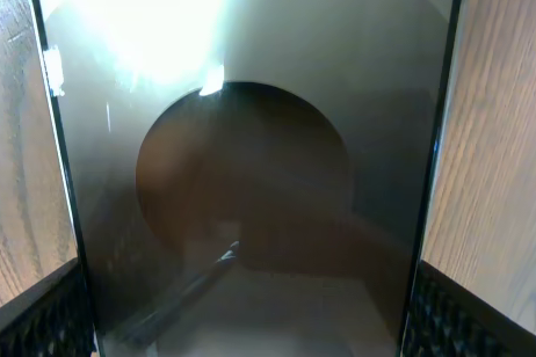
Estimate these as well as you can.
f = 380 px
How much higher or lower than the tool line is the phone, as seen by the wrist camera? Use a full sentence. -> Looking through the wrist camera, the vertical separation between the gripper's forward line and the phone is 5.9 centimetres up.
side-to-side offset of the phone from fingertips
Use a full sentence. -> The off-center distance of the phone from the gripper centerline is 1.2 centimetres left.
